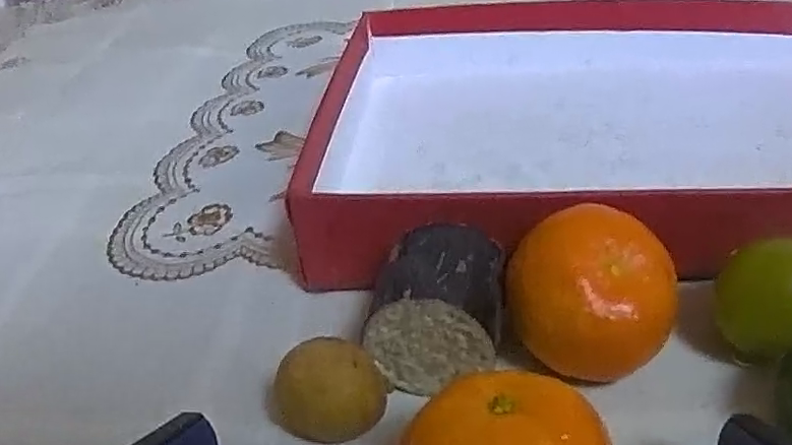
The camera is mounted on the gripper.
If the green round fruit at <781, 295> and the small tan fruit at <328, 391> were accidentally swapped, on which side of the green round fruit at <781, 295> would the small tan fruit at <328, 391> then be, right or left?
(a) right
(b) left
-> (a) right
Someone sees this photo reflected in a mirror. Which half, right or left, should they look at to find the part of the tray at <724, 121>?
(a) left
(b) right
-> (a) left
False or true: from the camera, it is false that the green round fruit at <781, 295> is right of the small tan fruit at <328, 391>?
(a) false
(b) true
-> (a) false
